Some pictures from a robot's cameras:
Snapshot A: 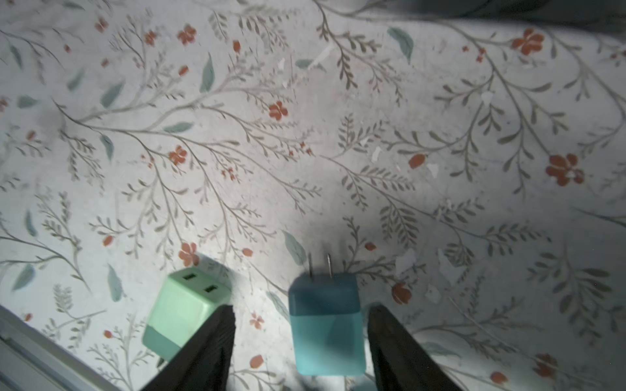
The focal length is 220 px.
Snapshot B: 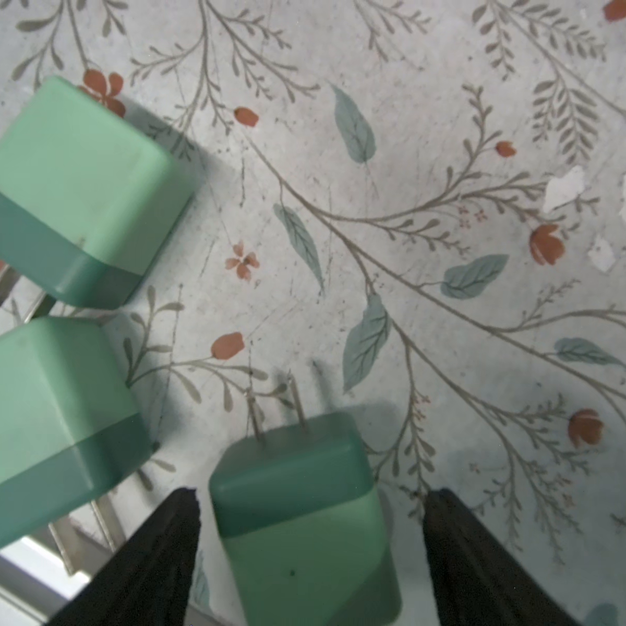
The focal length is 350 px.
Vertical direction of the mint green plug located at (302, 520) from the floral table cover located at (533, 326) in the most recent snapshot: down
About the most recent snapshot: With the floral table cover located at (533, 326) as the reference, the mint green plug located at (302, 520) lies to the left in the picture.
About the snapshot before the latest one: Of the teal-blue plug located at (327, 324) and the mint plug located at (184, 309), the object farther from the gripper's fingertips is the mint plug.
